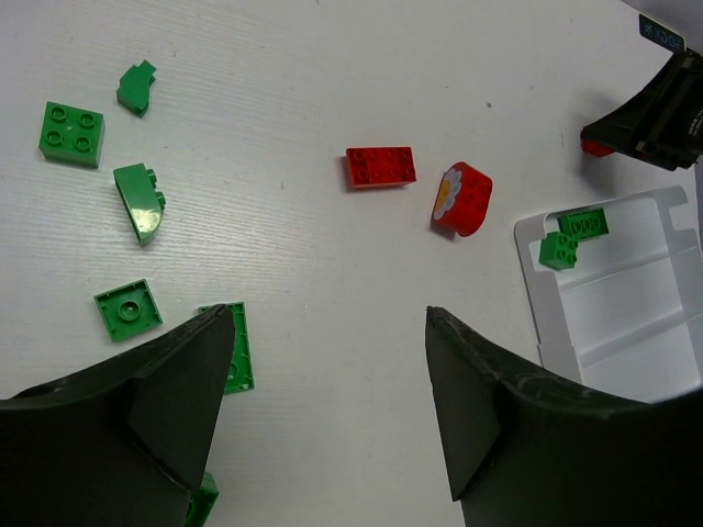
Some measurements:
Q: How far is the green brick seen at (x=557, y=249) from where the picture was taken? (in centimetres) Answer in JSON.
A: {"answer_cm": 44.2}
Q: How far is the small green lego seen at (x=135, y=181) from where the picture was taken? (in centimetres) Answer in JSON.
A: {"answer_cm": 27.5}
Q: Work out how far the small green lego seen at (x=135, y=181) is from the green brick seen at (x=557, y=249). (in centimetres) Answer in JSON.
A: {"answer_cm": 39.3}
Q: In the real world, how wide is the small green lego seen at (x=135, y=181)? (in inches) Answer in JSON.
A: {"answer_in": 0.9}
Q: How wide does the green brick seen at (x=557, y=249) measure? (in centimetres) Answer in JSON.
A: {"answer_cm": 3.7}
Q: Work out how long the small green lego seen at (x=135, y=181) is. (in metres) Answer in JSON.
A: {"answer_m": 0.045}
